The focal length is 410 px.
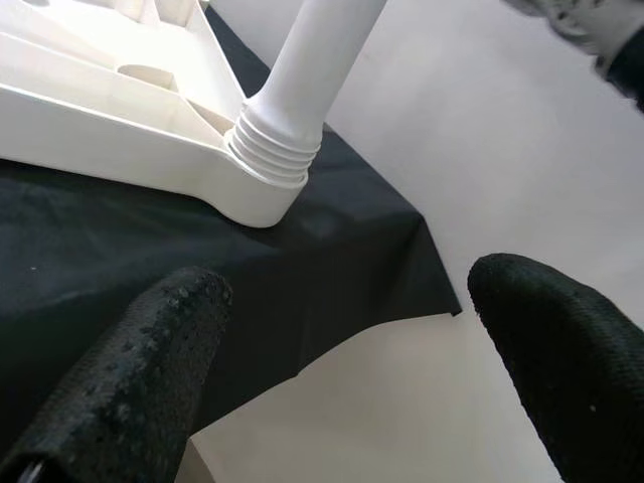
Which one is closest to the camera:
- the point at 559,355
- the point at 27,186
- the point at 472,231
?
the point at 559,355

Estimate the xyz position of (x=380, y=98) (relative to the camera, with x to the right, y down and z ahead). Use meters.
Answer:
(0.064, -0.164, 0.474)

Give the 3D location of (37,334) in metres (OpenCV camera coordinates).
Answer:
(-0.133, 0.043, 0.188)

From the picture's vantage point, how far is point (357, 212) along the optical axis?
1.263 ft

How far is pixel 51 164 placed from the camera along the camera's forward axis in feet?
0.76

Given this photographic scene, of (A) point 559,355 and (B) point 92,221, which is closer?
(A) point 559,355

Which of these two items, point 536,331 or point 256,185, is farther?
point 256,185

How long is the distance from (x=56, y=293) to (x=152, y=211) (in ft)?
0.25

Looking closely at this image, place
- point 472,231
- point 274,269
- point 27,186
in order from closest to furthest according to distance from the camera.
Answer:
point 27,186 → point 274,269 → point 472,231

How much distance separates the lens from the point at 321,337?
1.237ft

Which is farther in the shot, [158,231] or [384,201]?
[384,201]

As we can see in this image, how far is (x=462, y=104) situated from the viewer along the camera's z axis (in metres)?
0.42

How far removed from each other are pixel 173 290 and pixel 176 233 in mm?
181

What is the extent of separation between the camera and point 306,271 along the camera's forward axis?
1.068 ft

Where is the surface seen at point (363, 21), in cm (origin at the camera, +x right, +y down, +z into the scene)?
(2.1, -12.2, 22.8)

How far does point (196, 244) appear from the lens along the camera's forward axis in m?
0.25

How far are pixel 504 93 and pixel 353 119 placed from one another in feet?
0.57

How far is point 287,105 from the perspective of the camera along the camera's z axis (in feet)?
0.82

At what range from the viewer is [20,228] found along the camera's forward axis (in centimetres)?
20.0

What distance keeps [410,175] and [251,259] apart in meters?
0.25

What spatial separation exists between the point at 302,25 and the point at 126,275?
167mm

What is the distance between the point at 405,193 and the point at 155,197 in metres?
0.28

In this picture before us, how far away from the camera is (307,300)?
34.1 centimetres
